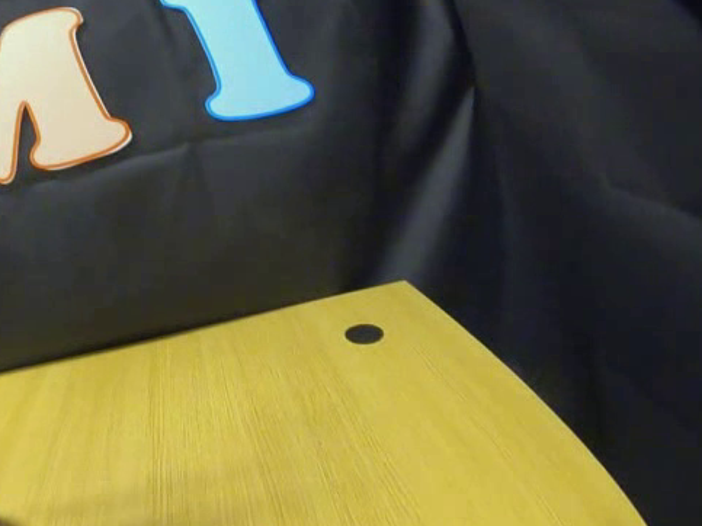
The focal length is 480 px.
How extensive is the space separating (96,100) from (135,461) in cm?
57.3

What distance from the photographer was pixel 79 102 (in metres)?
0.573

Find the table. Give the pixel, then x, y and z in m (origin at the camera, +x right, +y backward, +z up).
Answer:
(316, 459), at (-0.024, -0.442, -0.224)

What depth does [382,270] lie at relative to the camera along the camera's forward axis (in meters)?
0.867

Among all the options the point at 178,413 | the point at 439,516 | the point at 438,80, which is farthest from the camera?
the point at 438,80

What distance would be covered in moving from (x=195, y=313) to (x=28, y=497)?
433mm

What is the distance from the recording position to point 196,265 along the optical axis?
2.327 ft

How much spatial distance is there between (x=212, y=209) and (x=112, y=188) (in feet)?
0.515

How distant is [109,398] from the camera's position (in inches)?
21.53

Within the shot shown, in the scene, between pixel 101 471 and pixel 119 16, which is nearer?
pixel 101 471

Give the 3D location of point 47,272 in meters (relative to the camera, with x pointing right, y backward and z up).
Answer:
(-0.457, -0.605, -0.002)

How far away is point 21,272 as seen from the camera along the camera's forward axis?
23.04 inches

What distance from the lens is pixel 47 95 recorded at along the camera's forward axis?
550mm

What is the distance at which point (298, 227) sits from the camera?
2.512 ft

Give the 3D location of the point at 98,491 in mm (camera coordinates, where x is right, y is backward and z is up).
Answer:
(-250, -379, -273)

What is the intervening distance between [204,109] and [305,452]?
0.553 meters

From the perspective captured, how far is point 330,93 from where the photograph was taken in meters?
0.735

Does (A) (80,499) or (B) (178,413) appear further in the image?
(B) (178,413)
